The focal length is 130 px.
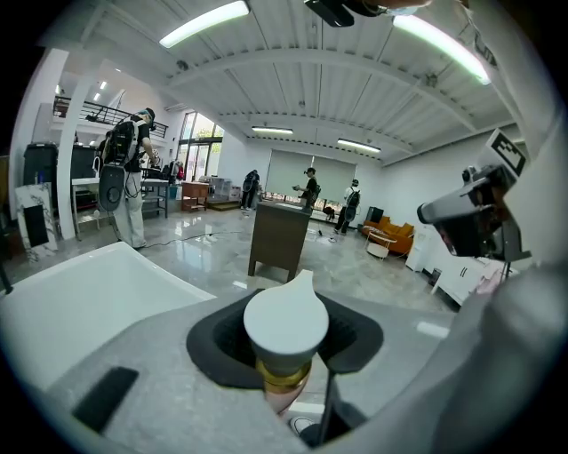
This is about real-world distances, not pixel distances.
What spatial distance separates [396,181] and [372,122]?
7.484 feet

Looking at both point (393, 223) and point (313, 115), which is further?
point (393, 223)

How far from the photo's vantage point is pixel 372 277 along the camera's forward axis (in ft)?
5.493

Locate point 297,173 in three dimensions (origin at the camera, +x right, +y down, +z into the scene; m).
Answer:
(0.496, -1.978, 4.736)

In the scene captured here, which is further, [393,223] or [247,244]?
[393,223]

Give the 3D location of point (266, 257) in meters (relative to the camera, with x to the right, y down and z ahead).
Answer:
(-0.167, 0.285, 1.238)

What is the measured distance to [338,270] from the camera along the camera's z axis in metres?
1.765

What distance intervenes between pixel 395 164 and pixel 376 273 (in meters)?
4.135

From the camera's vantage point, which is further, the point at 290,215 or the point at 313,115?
the point at 313,115

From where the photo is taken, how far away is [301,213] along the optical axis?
3.560 ft

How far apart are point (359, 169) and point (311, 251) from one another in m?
4.203

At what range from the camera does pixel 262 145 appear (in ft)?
14.875

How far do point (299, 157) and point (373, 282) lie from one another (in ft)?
14.853

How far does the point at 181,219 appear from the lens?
240.0 centimetres

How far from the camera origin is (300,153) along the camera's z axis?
450.6cm

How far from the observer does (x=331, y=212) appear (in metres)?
5.070

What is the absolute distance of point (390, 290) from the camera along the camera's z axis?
1.399m

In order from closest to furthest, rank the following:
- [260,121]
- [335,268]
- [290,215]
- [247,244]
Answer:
[290,215] → [335,268] → [247,244] → [260,121]

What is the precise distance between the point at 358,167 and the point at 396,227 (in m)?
2.704

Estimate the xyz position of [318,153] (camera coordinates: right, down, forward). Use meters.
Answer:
(1.299, -2.751, 4.527)

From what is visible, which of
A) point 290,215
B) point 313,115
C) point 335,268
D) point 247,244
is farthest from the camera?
point 313,115

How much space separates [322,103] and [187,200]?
391.3 centimetres

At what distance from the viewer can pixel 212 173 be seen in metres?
4.494
